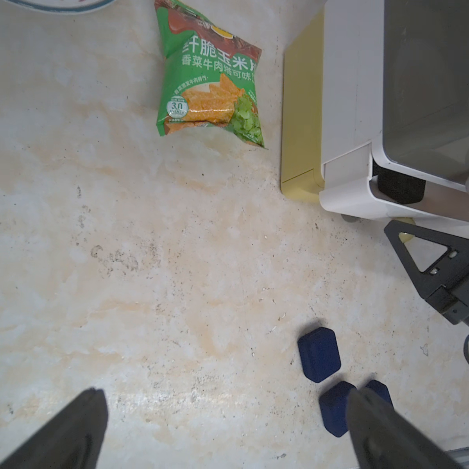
How far left or right, up or down, and forward or back must the fingertips move to reach the grey tier located at <435, 81>?
right by 16.3 centimeters; up by 10.5 centimeters; forward by 16.7 centimeters
